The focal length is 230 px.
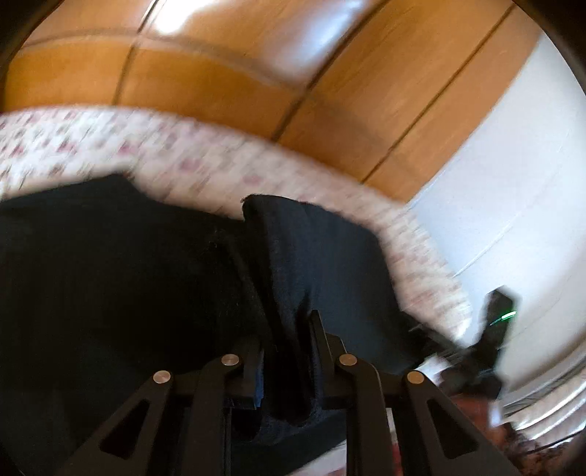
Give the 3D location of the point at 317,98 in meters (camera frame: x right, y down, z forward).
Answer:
(0.064, -0.360, 0.431)

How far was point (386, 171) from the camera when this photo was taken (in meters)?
0.73

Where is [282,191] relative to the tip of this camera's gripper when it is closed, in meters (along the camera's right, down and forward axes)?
(-0.011, -0.129, 0.209)

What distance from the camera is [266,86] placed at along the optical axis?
0.38 m

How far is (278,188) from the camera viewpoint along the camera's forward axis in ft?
1.11

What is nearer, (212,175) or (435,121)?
(212,175)

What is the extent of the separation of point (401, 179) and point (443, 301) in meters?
0.54

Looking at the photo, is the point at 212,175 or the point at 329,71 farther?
the point at 329,71

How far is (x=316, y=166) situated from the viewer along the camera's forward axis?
0.52 metres

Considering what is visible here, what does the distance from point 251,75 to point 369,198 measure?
456mm

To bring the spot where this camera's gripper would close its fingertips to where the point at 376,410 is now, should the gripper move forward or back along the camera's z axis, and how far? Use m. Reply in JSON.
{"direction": "back", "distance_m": 0.080}

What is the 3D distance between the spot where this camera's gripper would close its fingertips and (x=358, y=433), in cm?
9.0

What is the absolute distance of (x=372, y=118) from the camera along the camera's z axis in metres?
0.52

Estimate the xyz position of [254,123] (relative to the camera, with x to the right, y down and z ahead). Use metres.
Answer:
(-0.081, -0.290, 0.443)

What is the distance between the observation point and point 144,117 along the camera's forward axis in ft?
0.88

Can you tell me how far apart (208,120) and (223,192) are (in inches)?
10.37

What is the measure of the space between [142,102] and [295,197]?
0.37 meters

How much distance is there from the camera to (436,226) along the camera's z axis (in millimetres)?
875

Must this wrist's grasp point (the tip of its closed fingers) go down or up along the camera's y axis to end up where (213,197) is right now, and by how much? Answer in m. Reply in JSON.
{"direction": "up", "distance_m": 0.098}

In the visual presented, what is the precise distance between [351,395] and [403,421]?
22mm

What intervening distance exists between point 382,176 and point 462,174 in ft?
1.48

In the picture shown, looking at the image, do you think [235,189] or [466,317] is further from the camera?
[466,317]

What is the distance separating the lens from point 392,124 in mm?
552

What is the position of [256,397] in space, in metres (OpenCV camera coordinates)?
(-0.011, 0.049, 0.064)

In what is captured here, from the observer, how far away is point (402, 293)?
0.36 meters

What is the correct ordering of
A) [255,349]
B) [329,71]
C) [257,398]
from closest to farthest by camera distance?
[257,398] → [255,349] → [329,71]

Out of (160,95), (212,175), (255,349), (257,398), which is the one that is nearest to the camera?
(257,398)
